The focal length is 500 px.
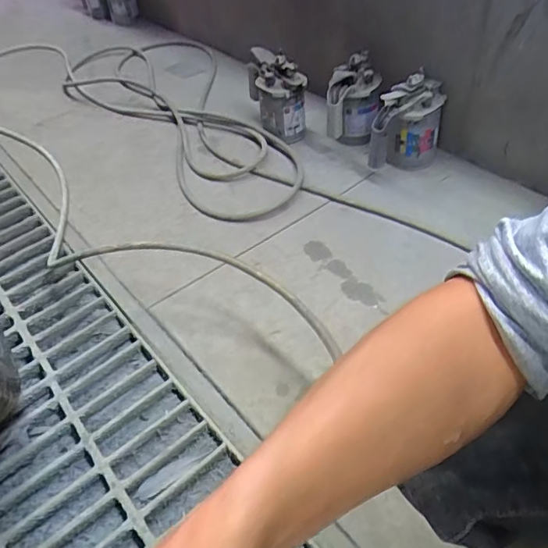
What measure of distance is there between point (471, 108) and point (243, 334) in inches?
24.59

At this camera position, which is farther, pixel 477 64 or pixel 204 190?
pixel 204 190

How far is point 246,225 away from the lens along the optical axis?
3.253ft

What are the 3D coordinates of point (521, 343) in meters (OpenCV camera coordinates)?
(0.133, 0.037, 0.271)

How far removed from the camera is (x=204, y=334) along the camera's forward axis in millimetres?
805

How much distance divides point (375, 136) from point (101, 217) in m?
0.573

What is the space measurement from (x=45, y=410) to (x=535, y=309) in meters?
0.720

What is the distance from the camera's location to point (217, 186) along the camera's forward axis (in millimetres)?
1064

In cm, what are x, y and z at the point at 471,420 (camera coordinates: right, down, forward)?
(10.5, 7.8, 26.8)

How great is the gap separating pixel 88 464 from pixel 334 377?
1.830ft

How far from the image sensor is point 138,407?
75.4 cm

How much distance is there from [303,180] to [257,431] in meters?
0.545

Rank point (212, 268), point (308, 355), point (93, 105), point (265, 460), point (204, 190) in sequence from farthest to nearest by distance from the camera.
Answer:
point (93, 105) → point (204, 190) → point (212, 268) → point (308, 355) → point (265, 460)

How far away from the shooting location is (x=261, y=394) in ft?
2.386

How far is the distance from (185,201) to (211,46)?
71.1 cm

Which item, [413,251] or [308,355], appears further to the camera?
[413,251]

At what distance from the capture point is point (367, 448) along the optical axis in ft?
0.814

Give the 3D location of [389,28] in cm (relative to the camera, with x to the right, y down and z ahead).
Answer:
(21.6, -45.7, 93.7)

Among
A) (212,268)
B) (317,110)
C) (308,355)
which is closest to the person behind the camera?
(308,355)

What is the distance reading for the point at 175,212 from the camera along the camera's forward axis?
101.3 centimetres

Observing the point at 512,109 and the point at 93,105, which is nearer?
the point at 512,109

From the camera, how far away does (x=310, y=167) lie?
3.556 feet

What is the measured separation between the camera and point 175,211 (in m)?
1.014
